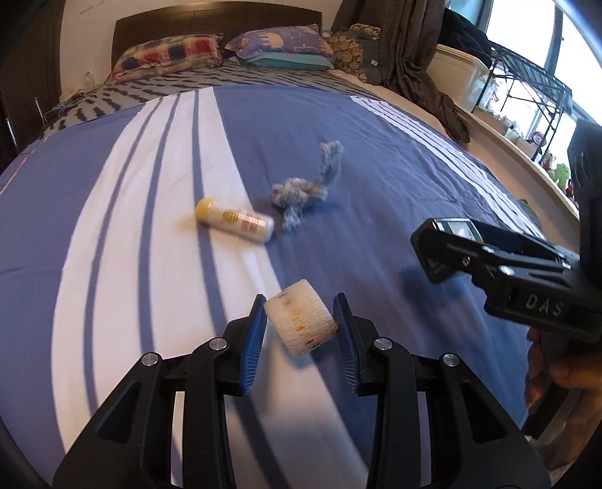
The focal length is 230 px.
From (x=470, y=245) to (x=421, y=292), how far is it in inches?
3.24

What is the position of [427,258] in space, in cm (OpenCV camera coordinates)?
(7.9, 1.0, 13.1)

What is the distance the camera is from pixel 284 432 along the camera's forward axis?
0.095m

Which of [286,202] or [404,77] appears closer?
[286,202]

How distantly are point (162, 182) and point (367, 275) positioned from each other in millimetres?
232

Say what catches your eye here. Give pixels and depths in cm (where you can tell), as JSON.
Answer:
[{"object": "knotted grey rope scrap", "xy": [305, 188]}, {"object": "striped bedspread", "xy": [376, 158], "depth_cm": 33.7}, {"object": "yellow-capped tube", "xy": [235, 222], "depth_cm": 17.5}, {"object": "white bandage roll", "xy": [300, 322], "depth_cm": 9.8}]

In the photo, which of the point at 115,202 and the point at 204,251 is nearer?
the point at 204,251

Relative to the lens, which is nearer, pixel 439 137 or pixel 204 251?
pixel 204 251

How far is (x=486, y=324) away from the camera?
0.500 ft

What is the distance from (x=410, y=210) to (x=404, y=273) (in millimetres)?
101

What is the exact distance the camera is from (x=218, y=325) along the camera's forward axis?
0.134 metres

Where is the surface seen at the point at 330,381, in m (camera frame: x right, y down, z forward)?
(0.017, 0.082, 0.119)

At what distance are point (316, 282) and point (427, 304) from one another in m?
0.093

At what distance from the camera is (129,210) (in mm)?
185

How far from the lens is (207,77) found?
0.690 metres

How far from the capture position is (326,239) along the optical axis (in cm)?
19.7

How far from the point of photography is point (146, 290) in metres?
0.138

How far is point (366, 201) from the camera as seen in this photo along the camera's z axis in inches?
9.58
